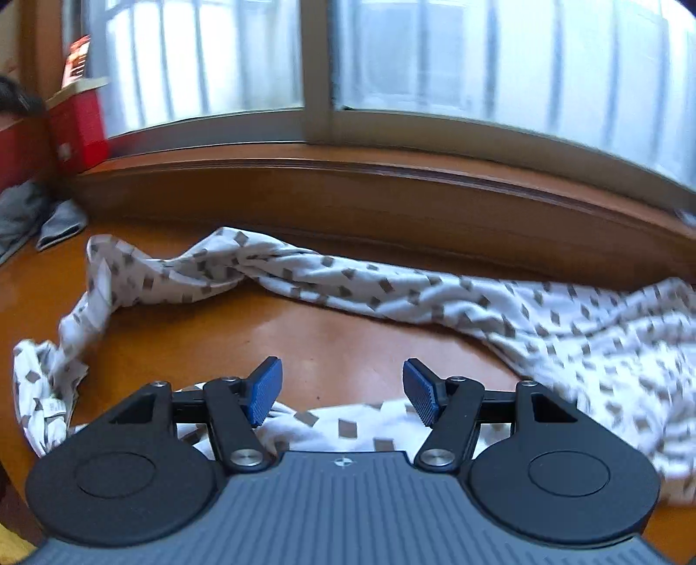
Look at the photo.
> Along the viewing direction, how far away is pixel (185, 328)?
26.9 cm.
> How much farther than pixel (441, 425) is pixel (323, 227) from the camera?
33.9 cm.
> Checking: how far is pixel (249, 472) from my camera right now?
5.0 cm.
> which one closer to camera, pixel (165, 225) or pixel (465, 481)?
Pixel (465, 481).
> Distance of pixel (398, 144) relative to pixel (249, 472)?
43.2 cm.
> the depth at pixel (398, 144)?
40.8 cm.
> Between pixel (441, 425) and pixel (165, 225), what's the distance?
52.1 cm.
